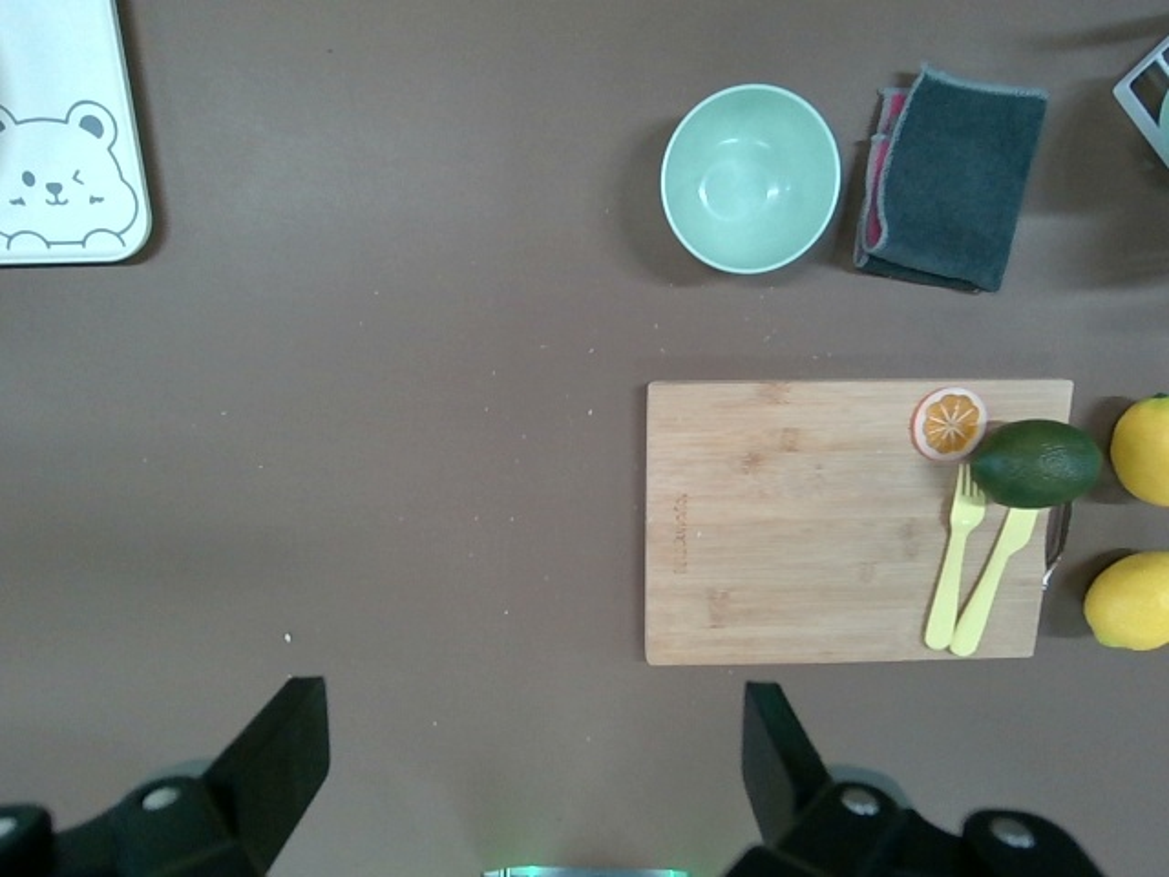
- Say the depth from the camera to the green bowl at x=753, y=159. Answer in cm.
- That's 50.1 centimetres.
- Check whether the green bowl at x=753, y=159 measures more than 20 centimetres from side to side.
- no
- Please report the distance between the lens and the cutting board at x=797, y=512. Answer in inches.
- I'd say 22.2 inches.
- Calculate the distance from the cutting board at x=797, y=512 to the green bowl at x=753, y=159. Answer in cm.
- Around 27.0 centimetres, point to point.
